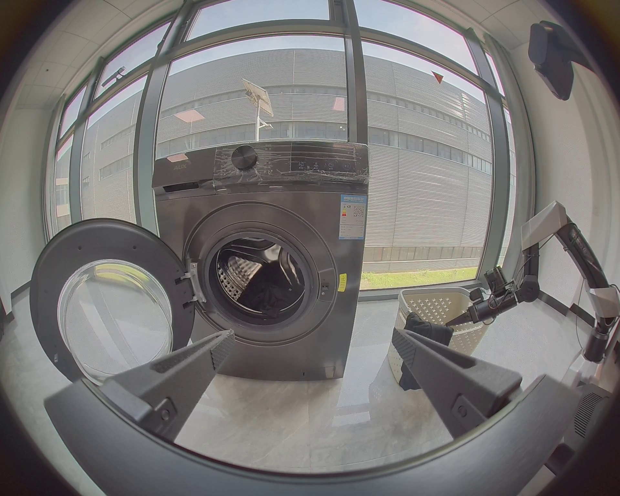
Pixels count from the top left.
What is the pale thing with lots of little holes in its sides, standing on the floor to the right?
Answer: A plastic laundry basket
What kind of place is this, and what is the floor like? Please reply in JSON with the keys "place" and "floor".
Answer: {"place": "indoor room with large windows", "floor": "shiny, light grey"}
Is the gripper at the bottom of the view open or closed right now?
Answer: The gripper is open, with its two dark fingers spread well apart.
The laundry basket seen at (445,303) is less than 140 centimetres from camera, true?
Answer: Yes
